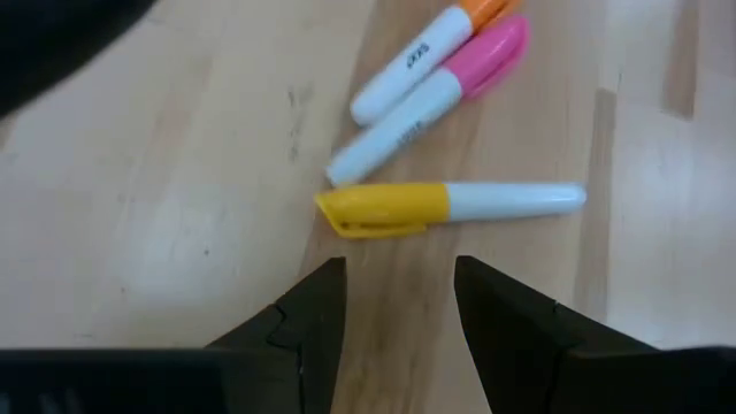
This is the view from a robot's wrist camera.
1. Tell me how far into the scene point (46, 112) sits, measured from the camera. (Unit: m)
approximately 0.104 m
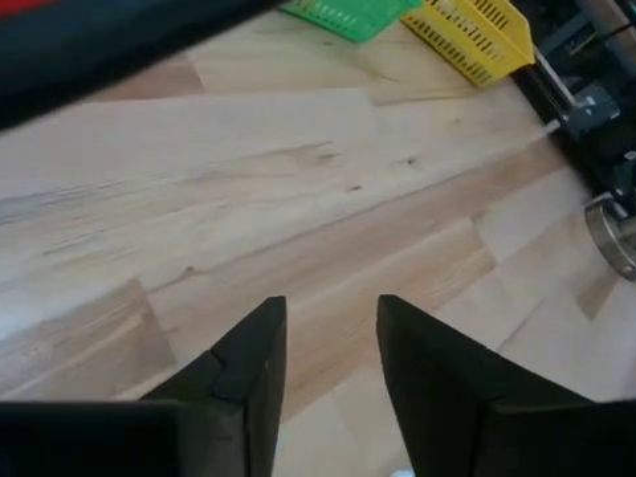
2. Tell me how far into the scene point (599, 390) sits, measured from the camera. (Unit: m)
approximately 0.342 m
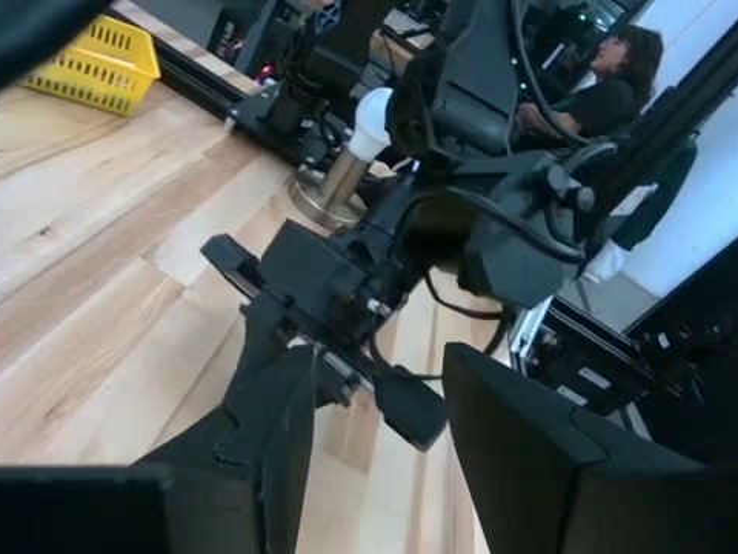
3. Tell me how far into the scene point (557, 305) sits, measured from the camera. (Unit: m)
approximately 0.693 m
